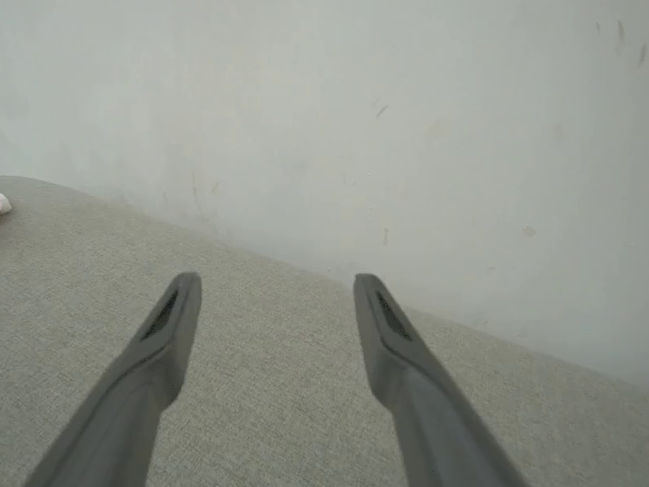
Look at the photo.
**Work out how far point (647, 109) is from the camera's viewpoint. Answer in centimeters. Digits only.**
29.9

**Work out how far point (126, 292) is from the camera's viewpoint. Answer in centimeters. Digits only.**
27.9

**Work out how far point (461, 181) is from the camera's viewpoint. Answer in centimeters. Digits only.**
37.6

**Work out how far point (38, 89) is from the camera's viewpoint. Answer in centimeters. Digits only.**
56.5

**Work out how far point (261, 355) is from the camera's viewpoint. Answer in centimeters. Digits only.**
24.6

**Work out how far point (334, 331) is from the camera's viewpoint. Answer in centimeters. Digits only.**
28.3

